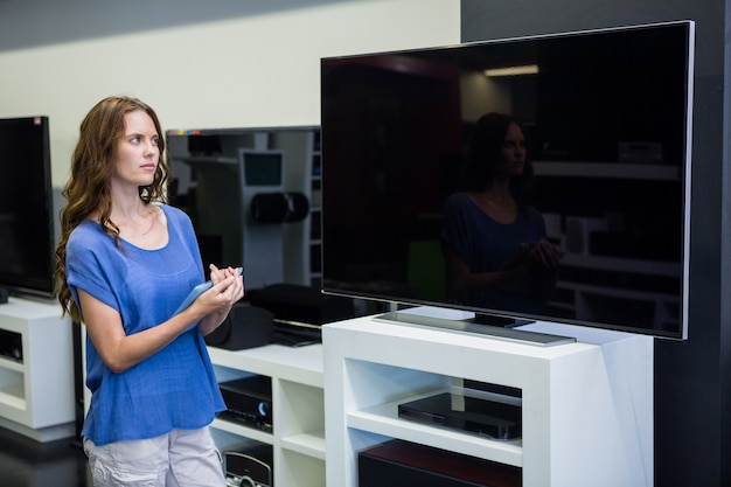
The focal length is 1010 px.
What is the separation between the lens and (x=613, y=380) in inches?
98.2

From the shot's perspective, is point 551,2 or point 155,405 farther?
point 551,2

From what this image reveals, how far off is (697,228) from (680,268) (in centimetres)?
35

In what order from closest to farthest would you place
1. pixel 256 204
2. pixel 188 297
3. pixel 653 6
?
1. pixel 188 297
2. pixel 653 6
3. pixel 256 204

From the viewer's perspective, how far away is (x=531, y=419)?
2.35m

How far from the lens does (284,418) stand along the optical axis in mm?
3385

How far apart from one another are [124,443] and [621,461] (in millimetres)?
1224

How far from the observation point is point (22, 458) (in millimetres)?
4250

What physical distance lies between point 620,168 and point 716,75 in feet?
1.35

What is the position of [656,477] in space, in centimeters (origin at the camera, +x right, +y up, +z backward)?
(79, -63, -274)

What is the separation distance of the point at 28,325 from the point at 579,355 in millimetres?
2839

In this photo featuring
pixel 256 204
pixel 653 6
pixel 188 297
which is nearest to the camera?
pixel 188 297

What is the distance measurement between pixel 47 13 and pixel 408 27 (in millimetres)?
2425

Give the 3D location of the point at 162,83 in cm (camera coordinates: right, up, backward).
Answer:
(-90, 71, -450)

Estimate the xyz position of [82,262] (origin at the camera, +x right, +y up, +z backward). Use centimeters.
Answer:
(-61, -4, -219)

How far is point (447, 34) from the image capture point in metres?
3.38

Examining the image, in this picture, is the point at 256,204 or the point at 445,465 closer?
the point at 445,465

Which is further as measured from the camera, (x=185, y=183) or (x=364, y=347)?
(x=185, y=183)

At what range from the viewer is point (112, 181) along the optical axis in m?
2.29

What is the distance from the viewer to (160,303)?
2.25 meters

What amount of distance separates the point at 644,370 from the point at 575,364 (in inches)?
12.6

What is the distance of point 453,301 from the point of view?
2.73 meters

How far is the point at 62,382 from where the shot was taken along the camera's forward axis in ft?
14.9
